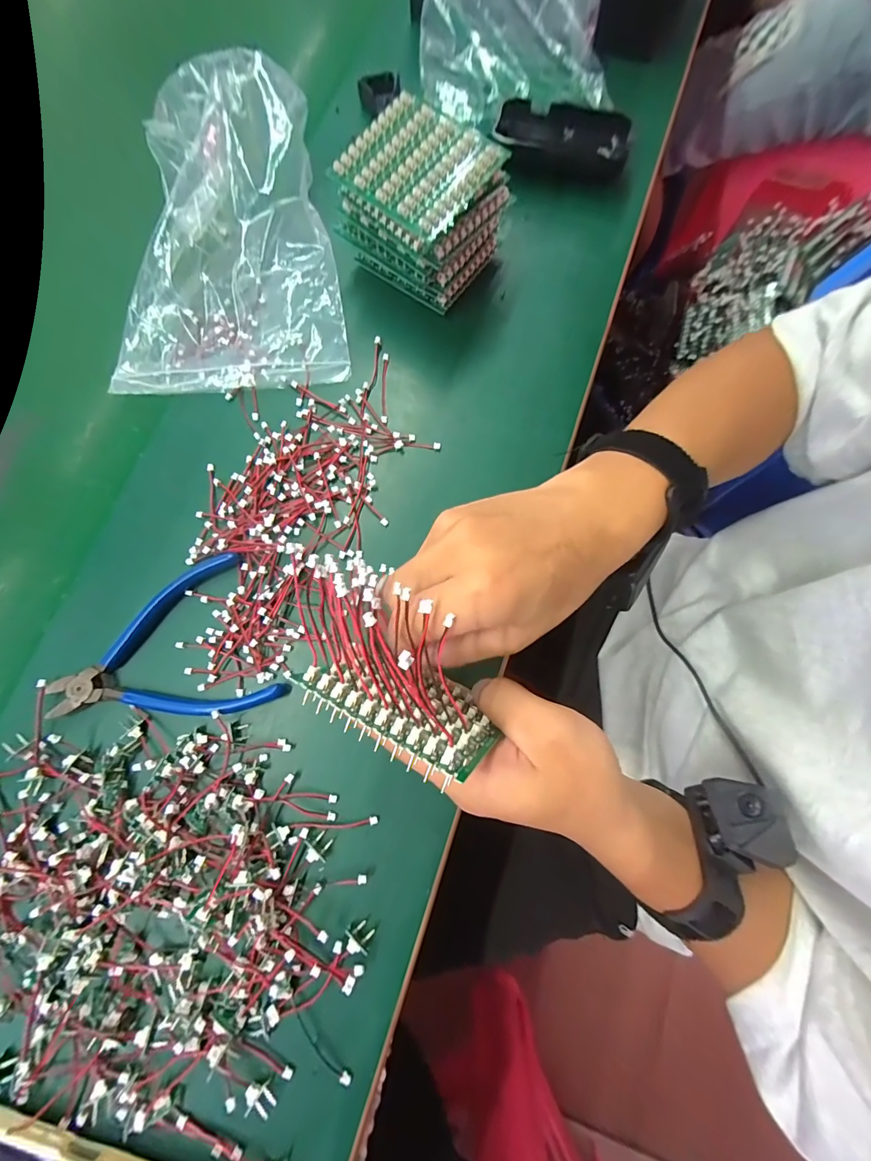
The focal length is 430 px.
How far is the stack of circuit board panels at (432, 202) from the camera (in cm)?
30.7
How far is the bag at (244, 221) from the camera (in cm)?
30.8
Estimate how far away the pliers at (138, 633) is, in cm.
27.5
